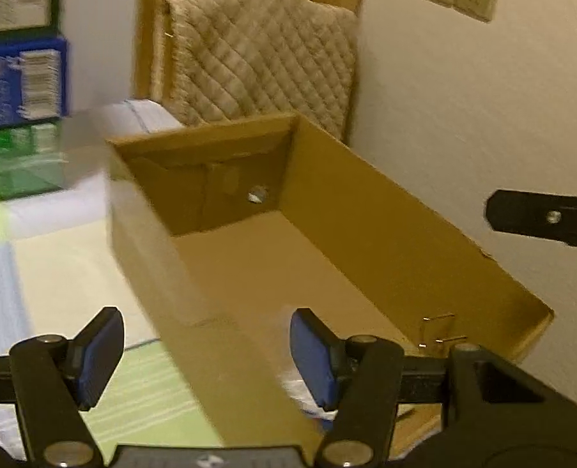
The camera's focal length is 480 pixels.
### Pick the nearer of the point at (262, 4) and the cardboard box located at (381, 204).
cardboard box located at (381, 204)

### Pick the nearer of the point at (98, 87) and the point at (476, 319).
point at (476, 319)

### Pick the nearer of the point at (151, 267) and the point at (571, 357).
point at (151, 267)

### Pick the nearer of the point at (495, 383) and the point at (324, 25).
point at (495, 383)

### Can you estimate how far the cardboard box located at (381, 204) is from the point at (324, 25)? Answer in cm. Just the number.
53.1

